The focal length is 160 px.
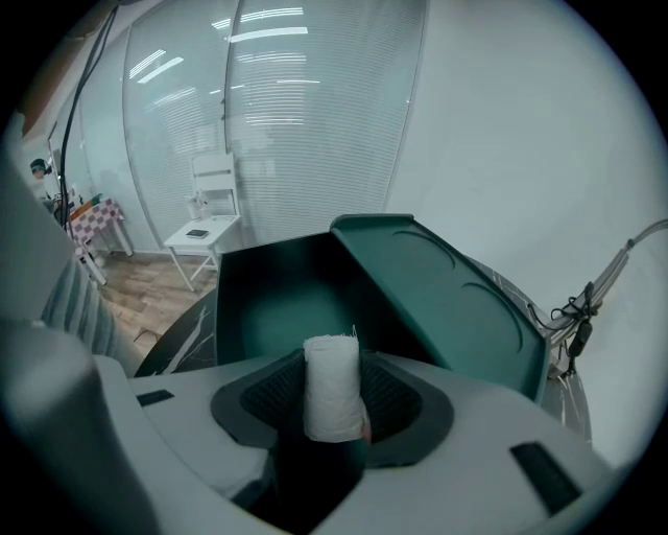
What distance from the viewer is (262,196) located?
958mm

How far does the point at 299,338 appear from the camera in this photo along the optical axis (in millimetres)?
145

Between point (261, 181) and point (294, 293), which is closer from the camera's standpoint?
point (294, 293)

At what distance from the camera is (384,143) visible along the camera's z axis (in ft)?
2.561

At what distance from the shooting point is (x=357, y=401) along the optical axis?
8.8cm

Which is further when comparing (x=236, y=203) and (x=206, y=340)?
(x=236, y=203)

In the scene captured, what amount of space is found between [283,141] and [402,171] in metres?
0.767

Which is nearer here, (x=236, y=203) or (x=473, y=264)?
(x=473, y=264)

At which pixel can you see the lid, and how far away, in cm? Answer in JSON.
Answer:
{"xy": [439, 293], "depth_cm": 12.7}

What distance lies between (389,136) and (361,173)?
294mm

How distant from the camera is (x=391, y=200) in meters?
1.030

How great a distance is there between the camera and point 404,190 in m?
0.971

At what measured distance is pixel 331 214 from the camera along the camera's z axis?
1.097 meters

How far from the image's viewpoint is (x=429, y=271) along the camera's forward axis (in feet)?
0.480

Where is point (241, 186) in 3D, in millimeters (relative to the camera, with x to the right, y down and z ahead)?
(-620, -557, 888)

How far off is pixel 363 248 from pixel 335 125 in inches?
38.32

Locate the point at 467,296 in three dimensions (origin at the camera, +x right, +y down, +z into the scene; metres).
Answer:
(0.130, 0.026, 0.126)

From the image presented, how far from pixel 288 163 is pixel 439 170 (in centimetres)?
96.1
